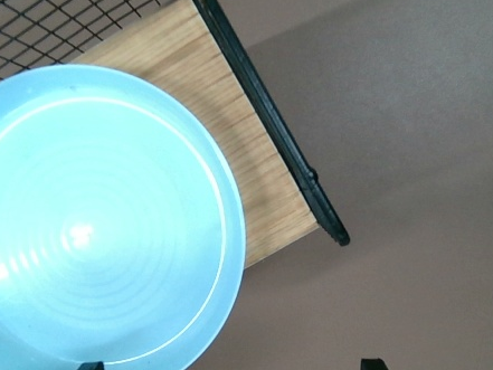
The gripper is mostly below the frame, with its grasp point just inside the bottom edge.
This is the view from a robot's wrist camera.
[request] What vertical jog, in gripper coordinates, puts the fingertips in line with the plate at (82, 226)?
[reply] Move the gripper 4.1 cm up.
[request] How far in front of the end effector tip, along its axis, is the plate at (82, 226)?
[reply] About 9.1 cm.
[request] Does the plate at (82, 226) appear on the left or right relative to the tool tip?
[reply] Left, as far as I can tell.
